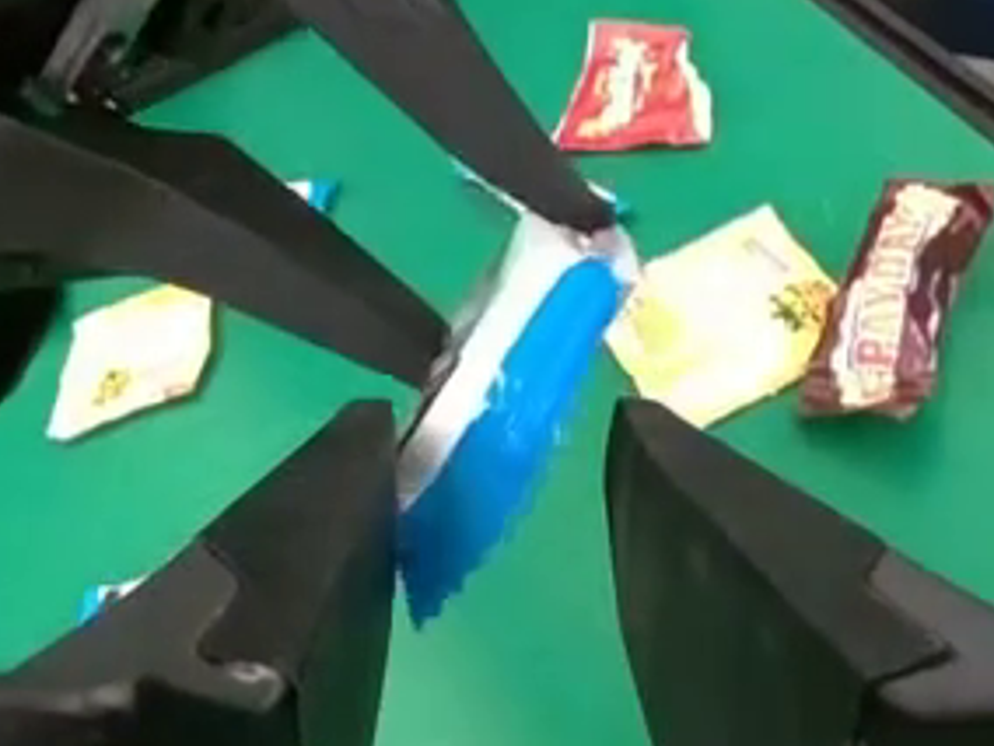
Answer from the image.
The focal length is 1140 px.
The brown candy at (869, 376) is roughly 31 mm across.
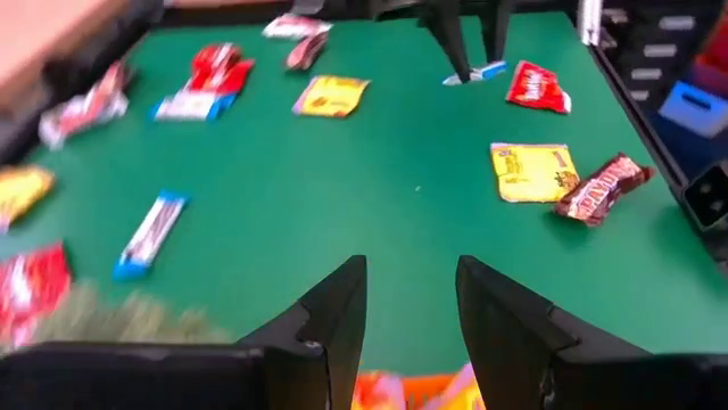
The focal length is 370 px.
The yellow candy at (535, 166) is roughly 75 mm across.
